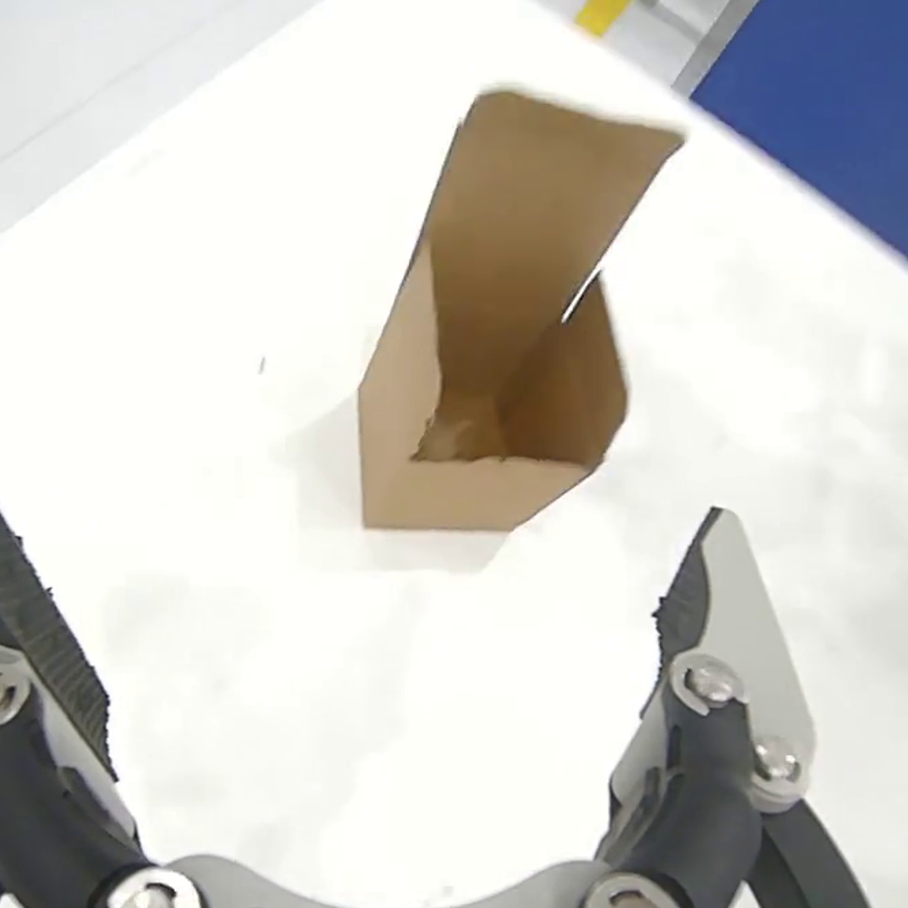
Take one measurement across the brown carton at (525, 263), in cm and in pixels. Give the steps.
True size ≈ 18.1 cm
Endpoints: (461, 528), (564, 108)
Size in the image = √((564 − 461)² + (528 − 108)²) = 432 px
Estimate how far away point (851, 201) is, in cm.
101.7
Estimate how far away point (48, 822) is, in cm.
6.6
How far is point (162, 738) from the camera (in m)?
0.266
